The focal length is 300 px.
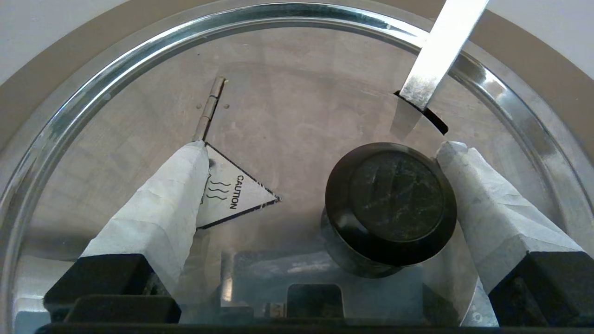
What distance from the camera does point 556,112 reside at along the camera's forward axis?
14.4 cm

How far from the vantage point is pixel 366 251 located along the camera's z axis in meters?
0.096

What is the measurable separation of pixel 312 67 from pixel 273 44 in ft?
0.088

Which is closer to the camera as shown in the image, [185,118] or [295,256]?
[295,256]

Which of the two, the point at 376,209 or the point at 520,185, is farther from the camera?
the point at 520,185

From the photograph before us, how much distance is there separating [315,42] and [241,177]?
89mm

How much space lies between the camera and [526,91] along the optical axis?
0.485 ft

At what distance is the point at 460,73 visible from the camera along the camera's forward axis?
0.156 meters

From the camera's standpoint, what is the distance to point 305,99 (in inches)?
5.94

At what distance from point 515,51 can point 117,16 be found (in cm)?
22.2

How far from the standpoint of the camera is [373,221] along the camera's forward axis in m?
0.094

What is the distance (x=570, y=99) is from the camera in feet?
0.481

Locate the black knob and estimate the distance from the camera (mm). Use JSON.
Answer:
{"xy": [392, 206], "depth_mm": 96}

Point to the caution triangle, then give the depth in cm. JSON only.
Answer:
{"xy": [236, 197], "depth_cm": 12.6}

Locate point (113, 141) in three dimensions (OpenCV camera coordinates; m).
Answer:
(-0.084, -0.013, 0.138)

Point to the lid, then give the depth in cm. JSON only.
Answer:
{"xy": [297, 101], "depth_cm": 15.0}

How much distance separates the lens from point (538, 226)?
0.069 meters

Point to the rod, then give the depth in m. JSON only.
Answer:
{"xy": [436, 56], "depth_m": 0.134}

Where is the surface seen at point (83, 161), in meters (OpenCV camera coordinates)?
(-0.095, -0.004, 0.133)

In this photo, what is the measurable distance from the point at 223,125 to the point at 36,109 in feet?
0.284
